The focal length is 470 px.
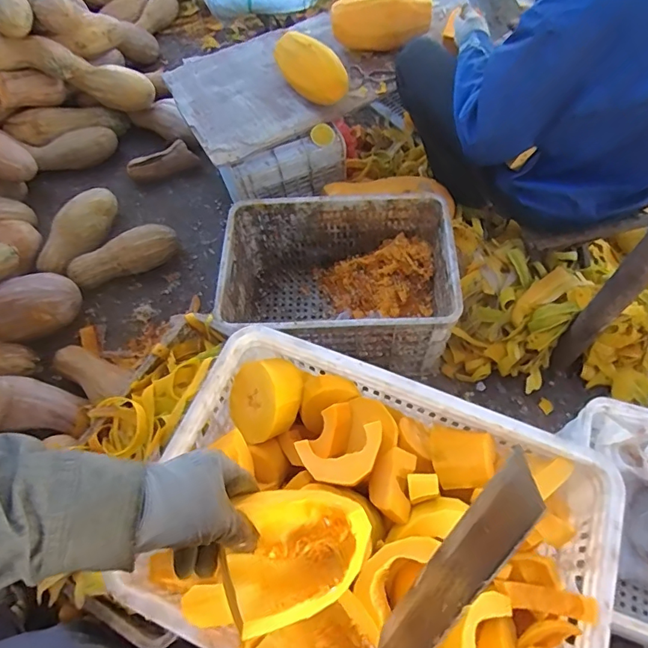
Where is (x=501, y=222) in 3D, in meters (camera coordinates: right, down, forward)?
(0.525, -0.302, 1.399)

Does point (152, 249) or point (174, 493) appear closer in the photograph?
point (174, 493)

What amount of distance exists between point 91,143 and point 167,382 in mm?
1226

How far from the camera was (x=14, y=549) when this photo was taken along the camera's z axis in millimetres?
304

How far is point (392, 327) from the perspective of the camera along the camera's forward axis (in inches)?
39.63

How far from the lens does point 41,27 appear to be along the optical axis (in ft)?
5.183

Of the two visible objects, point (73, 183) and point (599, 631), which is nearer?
point (599, 631)

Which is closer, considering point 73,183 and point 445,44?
point 445,44

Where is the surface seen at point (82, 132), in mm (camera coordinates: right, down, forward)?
(-863, -683, 1684)

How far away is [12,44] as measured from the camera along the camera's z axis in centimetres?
151.9

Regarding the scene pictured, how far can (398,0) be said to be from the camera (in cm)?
124.1

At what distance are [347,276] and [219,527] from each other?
3.348 feet

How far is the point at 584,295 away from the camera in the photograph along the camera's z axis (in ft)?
3.576

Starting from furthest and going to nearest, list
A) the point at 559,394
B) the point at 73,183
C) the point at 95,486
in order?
the point at 73,183 > the point at 559,394 > the point at 95,486

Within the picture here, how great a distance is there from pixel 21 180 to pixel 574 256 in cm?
173.4

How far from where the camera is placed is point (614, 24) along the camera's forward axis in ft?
2.369

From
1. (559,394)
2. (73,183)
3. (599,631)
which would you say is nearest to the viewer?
(599,631)

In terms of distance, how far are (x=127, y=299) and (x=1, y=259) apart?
1.117 feet

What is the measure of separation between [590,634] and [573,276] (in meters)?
0.873

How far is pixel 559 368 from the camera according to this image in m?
1.185

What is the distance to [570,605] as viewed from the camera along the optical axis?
1.720 feet

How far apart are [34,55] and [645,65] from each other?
1.719 metres

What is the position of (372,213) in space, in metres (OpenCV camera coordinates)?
(0.127, -0.288, 1.225)
